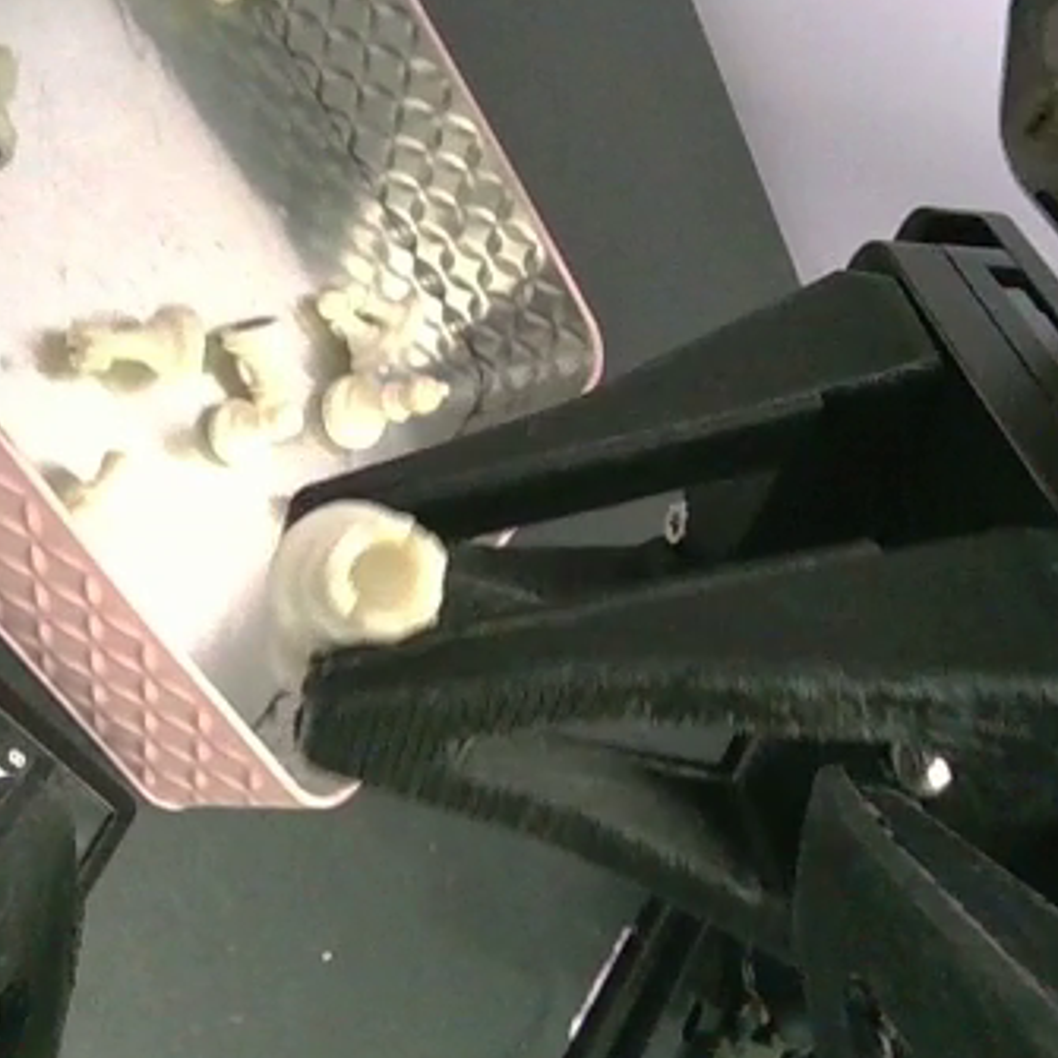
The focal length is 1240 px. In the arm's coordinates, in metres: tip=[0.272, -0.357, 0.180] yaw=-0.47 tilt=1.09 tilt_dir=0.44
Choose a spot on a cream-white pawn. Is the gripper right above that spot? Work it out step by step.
Cream-white pawn: pixel (355, 576)
Spot straight below the gripper: (442, 847)
Error right in the picture ≈ 0.011 m, after correcting for the viewing angle (in raw pixels, the point is left of the landing spot)
Error up in the picture ≈ 0.026 m
Picture right, in the arm's axes = (cos(yaw), sin(yaw)) = (cos(-0.47), sin(-0.47)) = (0.892, -0.453)
Picture up, in the arm's axes = (-sin(yaw), cos(yaw)) = (0.453, 0.892)
Move = error right × picture right + error up × picture up = 0.011 × (0.892, -0.453) + 0.026 × (0.453, 0.892) = (0.022, 0.018) m
New position = tip + move = (0.272, -0.357) + (0.022, 0.018) = (0.294, -0.339) m
Length of the move = √(0.022² + 0.018²) = 0.028 m
Lined up (within 0.02 m)? 0.028 ≥ 0.02, so no
